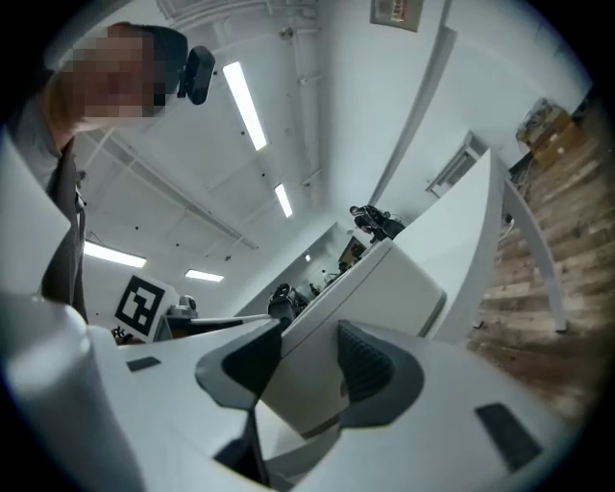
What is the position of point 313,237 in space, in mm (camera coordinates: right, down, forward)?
(163, -414, 4942)

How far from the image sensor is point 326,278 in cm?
573.3

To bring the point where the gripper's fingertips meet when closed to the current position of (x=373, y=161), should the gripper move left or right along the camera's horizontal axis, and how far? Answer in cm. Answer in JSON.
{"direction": "right", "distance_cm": 121.1}

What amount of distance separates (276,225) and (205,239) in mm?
2301

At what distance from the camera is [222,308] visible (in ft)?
14.329

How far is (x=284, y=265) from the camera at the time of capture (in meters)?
4.779

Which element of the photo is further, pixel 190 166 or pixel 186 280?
pixel 186 280

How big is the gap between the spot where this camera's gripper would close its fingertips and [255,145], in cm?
243.5

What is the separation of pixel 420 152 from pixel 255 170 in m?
3.036

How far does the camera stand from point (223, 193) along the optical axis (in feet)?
8.657

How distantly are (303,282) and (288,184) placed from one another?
3.717m

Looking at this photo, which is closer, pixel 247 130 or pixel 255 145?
pixel 247 130

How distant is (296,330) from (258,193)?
3723 millimetres

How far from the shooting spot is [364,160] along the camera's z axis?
247.3cm

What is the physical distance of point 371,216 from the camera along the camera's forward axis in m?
2.442

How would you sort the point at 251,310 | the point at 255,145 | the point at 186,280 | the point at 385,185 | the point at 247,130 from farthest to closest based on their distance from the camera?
the point at 251,310 → the point at 186,280 → the point at 385,185 → the point at 255,145 → the point at 247,130

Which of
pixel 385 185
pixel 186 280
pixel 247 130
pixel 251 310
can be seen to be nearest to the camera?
pixel 247 130

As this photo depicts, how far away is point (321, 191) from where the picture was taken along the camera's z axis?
4.586 meters

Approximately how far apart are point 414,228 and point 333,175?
355.7 cm

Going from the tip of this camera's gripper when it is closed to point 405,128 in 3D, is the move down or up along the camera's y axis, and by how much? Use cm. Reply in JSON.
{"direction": "up", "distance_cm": 177.4}

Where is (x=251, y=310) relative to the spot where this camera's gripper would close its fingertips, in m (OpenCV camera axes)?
(-2.124, 2.199, 4.821)

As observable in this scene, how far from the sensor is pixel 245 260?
4.810 m

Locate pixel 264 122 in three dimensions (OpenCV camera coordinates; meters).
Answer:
(-0.778, -2.243, 2.008)

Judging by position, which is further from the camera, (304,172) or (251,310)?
(251,310)

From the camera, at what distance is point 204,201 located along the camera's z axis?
2.414 meters

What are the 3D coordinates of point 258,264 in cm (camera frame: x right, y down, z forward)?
(-174.0, 50.6, 478.3)

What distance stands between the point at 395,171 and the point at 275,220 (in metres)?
3.610
